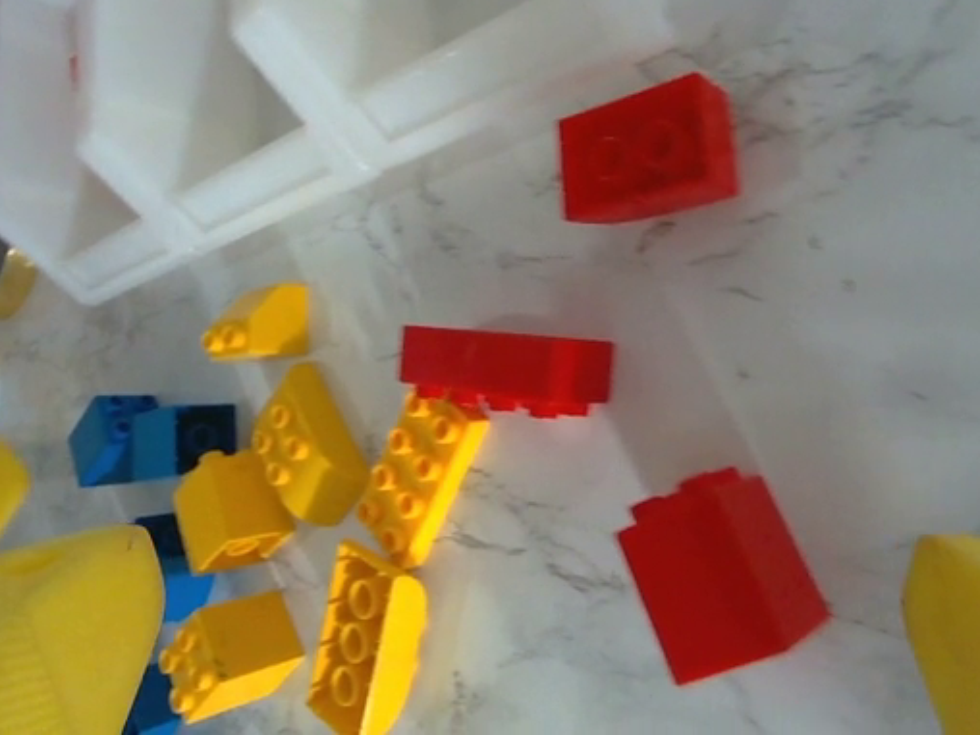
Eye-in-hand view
If you tore the picture into two strips with a vertical tear separating the red lego at (724,579) from the yellow brick at (230,656), which strip would the red lego at (724,579) be on, the right or left strip?
Answer: right
If a detector's box for the red lego at (724,579) landed squarely on the yellow lego at (377,600), is the box displaced to the left or right of where it belongs?
Answer: left
When the gripper slides sideways to push the yellow lego at (377,600), which side of the gripper trails, left or right, from the camera's view?
Answer: right
Compared with the red lego at (724,579), does the yellow lego at (377,600) need the focus ring turned more toward minimum focus?
Answer: no
